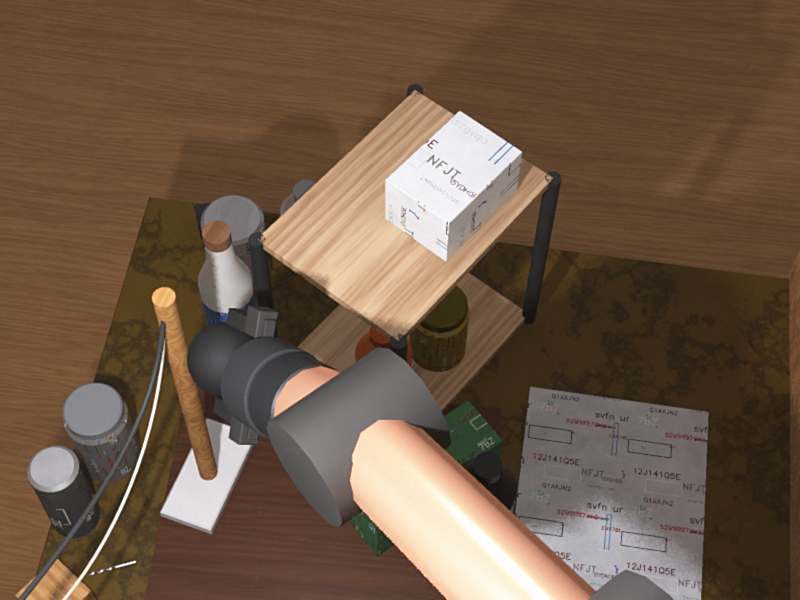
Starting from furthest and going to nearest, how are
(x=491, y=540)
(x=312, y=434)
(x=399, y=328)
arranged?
1. (x=399, y=328)
2. (x=312, y=434)
3. (x=491, y=540)

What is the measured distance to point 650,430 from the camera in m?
1.594

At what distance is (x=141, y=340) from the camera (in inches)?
64.93

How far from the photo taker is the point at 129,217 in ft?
8.443

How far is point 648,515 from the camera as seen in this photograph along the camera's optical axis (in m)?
1.538

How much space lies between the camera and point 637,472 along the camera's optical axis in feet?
5.137

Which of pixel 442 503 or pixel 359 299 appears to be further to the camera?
pixel 359 299

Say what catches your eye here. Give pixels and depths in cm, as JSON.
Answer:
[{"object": "jar", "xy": [442, 334], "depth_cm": 154.3}]

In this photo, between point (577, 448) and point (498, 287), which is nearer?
point (577, 448)

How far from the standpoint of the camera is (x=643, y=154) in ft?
8.748

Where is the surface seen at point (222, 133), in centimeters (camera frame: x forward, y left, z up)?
(268.1, 34.7, 32.6)

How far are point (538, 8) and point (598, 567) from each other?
5.360 feet

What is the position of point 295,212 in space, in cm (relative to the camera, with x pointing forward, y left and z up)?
(140.1, 10.7, 8.9)

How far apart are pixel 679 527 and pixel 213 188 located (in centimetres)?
135.3

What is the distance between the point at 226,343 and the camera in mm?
1203

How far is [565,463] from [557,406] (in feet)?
0.241

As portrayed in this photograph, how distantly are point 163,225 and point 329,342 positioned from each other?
0.279m

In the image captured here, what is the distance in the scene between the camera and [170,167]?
2.636m
